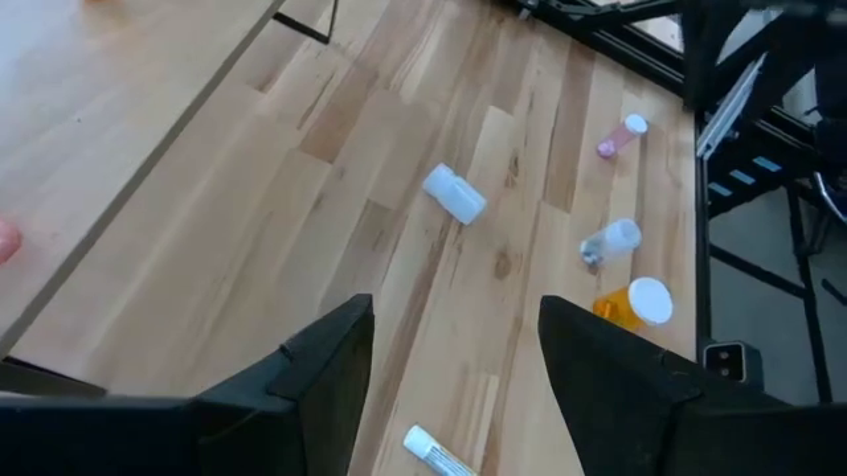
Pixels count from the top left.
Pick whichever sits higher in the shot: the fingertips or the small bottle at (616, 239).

In the shot, the small bottle at (616, 239) appears higher than the fingertips.

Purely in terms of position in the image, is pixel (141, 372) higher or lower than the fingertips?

Pixel (141, 372) is lower in the image.

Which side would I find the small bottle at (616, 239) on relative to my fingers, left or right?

Right, as far as I can tell.

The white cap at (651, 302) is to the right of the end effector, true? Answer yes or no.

Yes

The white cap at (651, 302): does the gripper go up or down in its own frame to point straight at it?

Shift down.

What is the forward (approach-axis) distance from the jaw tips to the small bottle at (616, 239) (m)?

Looks like 0.318 metres.

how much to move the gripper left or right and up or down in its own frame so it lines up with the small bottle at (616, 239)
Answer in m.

Go 0.183 metres right and 0.092 metres down.

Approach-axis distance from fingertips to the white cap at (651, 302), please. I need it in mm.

262 millimetres in the pointing direction.

